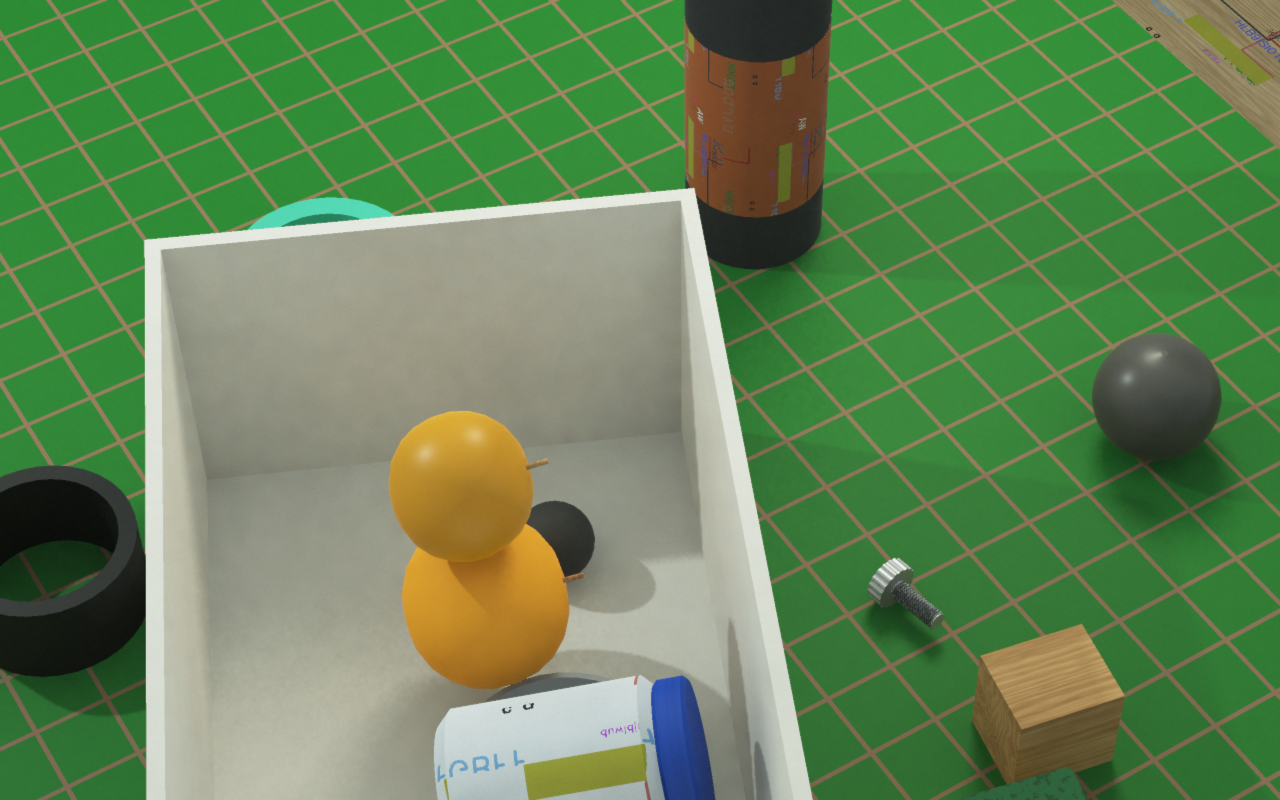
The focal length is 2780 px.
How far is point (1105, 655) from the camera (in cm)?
134.4
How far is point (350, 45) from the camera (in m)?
1.649
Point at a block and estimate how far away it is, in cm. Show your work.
Location: (1047, 705)
Edge pixels: (1027, 641), (1067, 767)
Size in pixels = sqrt((1067 - 1027)^2 + (767 - 641)^2) = 132 px
True size: about 6.2 cm
Distance from the camera = focal length * true size / size in pixels = 2780 * 6.2 / 132 = 130.6 cm
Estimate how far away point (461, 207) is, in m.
1.556
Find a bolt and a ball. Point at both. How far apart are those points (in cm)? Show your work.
Bolt: at (900, 591), depth: about 135.3 cm
Ball: at (1156, 396), depth: about 137.9 cm
Gap in the image plane: about 16.1 cm
Depth gap = 137.9 - 135.3 = 2.6 cm
Straight-line distance = sqrt(gap in the image plane^2 + depth gap^2) = sqrt(16.1^2 + 2.6^2) = 16.3 cm
